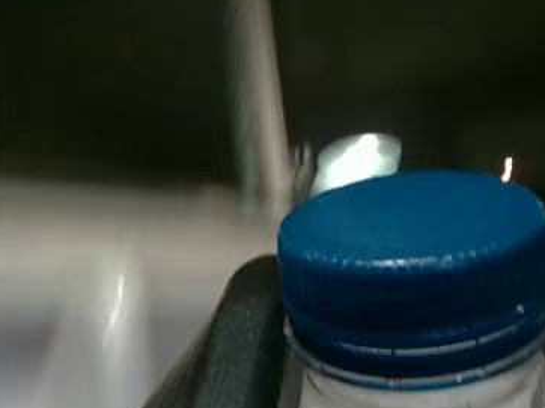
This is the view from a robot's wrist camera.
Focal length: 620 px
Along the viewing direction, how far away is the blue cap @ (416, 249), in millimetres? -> around 58 mm
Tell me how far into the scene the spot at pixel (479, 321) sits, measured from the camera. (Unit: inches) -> around 2.3 in
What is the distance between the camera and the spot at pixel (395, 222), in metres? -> around 0.066 m
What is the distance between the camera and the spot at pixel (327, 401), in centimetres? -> around 6.8 cm
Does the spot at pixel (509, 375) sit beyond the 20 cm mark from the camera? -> no
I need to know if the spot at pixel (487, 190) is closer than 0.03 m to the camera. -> no
